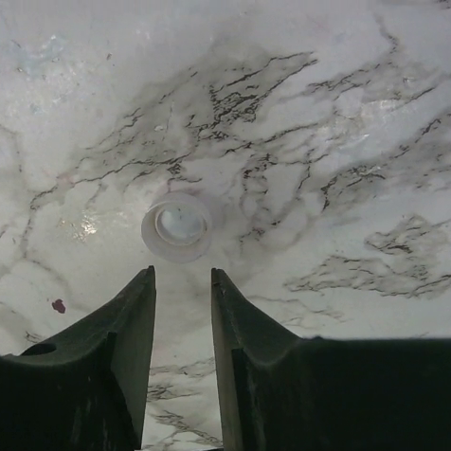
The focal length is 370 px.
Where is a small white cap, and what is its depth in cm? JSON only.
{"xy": [178, 222], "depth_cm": 16.8}
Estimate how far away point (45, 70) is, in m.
0.144
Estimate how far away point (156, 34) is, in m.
0.133
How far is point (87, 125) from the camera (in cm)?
15.3
